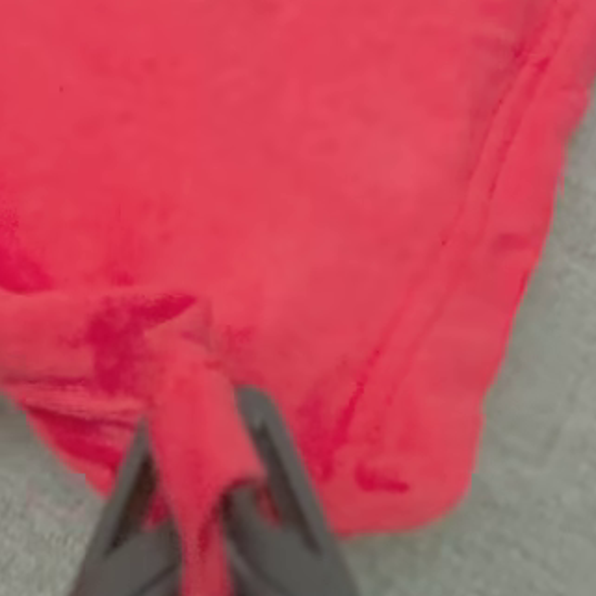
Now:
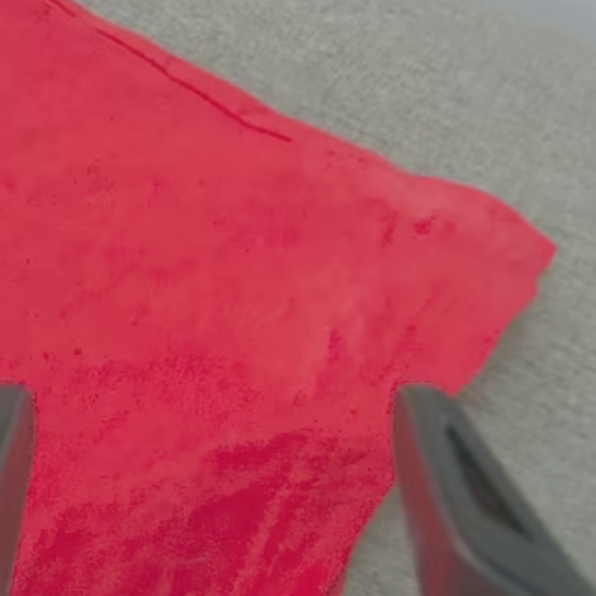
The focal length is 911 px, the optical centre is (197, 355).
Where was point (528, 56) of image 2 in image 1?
out of view
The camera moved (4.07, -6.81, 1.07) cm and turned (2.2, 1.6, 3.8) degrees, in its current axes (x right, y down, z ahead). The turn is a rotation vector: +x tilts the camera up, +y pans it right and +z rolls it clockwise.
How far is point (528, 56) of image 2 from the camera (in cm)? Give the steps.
In image 1: out of view, so can't triangulate
Estimated depth ~ 27.3 cm
